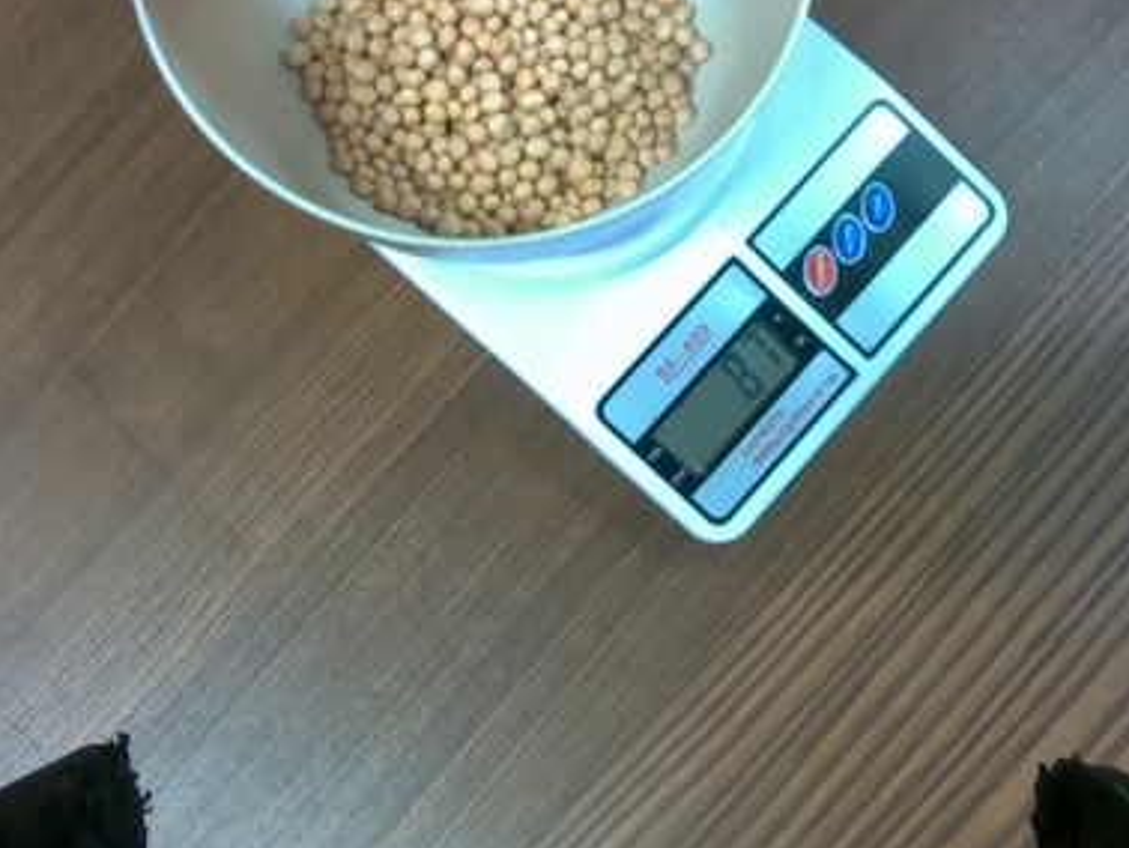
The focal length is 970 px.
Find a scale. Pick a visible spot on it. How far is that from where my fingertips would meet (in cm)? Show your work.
Where the fingertips would meet: at (605, 806), depth: about 9.5 cm
Scale: at (721, 329), depth: about 30.6 cm
Ahead = object depth - fingertip depth = 30.6 - 9.5 = 21.1 cm
Right of the fingertips: about 3.4 cm
Down from the fingertips: about -7.6 cm
Distance = sqrt(ahead^2 + right^2 + down^2) = sqrt(21.1^2 + 3.4^2 + (-7.6)^2) = 22.7 cm
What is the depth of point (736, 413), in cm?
30.6
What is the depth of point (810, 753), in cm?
31.2
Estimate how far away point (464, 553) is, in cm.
31.8
